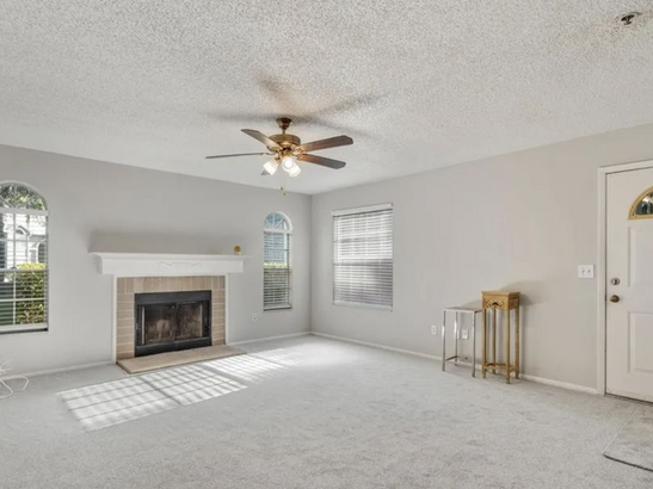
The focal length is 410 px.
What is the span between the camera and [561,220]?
4223 millimetres

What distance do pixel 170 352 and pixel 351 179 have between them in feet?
11.2

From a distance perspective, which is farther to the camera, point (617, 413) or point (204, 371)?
point (204, 371)

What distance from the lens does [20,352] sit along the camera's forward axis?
14.0ft

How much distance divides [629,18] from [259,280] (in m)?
5.30

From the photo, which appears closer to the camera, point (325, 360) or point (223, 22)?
point (223, 22)

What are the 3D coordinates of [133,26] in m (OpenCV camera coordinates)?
(-1.03, -1.16, 2.16)

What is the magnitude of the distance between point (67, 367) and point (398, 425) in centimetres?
377

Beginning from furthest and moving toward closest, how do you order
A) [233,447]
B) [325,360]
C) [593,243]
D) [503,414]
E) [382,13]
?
[325,360], [593,243], [503,414], [233,447], [382,13]

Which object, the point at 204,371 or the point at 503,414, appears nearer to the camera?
the point at 503,414

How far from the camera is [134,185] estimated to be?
5.17 metres

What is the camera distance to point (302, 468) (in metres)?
2.49

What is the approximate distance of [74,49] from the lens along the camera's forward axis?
2355 millimetres

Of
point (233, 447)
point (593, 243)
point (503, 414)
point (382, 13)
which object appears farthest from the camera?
point (593, 243)

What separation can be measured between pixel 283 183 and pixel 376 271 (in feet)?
6.17

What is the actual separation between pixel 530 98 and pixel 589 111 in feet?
2.17

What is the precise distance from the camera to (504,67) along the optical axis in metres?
2.66

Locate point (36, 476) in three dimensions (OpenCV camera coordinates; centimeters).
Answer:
(-169, 135, 233)

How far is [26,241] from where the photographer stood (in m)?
4.43

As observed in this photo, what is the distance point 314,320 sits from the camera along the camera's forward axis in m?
7.02

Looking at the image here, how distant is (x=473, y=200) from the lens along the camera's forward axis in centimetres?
497

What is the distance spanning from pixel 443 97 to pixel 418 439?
2.49 m

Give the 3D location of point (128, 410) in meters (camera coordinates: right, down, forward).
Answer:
(-1.65, 1.38, 3.36)
